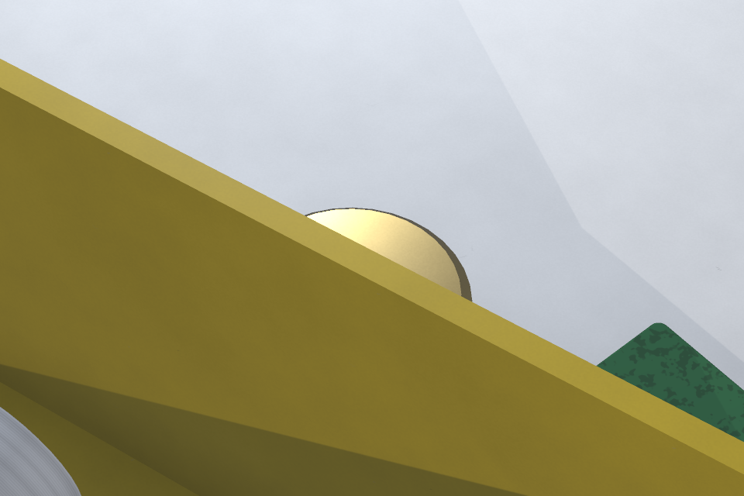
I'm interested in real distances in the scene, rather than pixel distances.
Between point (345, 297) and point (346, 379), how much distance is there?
0.130 feet

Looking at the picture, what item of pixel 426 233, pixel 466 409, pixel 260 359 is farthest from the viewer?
pixel 426 233

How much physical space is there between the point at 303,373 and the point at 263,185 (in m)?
0.200

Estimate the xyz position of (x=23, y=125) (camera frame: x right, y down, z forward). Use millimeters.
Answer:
(-106, -37, 759)

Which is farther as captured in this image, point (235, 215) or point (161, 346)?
point (161, 346)

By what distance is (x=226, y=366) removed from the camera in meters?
0.787

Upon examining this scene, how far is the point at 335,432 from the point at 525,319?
156 millimetres

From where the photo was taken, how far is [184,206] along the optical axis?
0.737 m

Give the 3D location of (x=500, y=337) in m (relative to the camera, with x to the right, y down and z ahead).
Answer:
(0.036, 0.025, 0.694)

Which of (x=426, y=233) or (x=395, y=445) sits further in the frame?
(x=426, y=233)

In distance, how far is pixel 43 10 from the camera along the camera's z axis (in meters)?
1.009

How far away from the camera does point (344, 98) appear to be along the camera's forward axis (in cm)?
98.1

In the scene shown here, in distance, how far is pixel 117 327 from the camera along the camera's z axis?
811 millimetres

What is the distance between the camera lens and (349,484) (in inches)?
31.24

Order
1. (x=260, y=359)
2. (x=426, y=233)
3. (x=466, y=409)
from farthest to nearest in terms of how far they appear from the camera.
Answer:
(x=426, y=233) → (x=260, y=359) → (x=466, y=409)

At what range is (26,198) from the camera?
0.788 m

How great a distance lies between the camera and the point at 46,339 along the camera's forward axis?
846 mm

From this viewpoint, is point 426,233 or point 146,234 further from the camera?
point 426,233

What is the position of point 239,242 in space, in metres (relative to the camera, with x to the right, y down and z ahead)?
(-0.039, -0.001, 0.733)

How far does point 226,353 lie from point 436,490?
79mm

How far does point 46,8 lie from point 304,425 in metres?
0.294

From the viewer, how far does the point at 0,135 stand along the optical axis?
77.1 cm

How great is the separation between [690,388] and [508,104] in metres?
0.175
